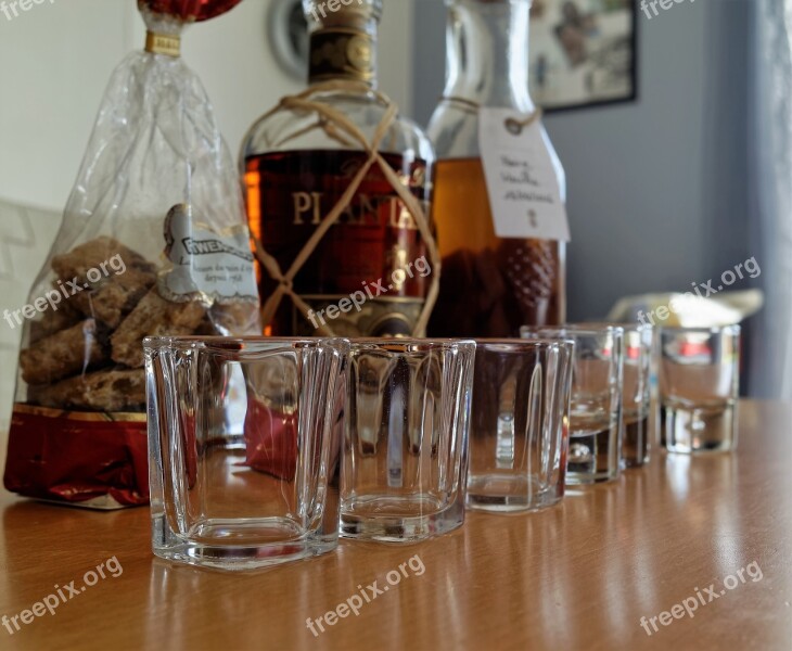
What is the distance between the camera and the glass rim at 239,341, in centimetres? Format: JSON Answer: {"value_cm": 37.7}
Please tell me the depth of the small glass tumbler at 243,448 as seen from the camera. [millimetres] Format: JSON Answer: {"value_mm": 381}
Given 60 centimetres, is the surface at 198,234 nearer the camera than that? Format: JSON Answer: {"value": true}
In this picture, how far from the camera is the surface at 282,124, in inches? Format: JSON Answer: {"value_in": 21.2}
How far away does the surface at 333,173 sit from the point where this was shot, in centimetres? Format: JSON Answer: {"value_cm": 51.6}
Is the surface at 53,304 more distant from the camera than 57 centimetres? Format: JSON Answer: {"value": false}
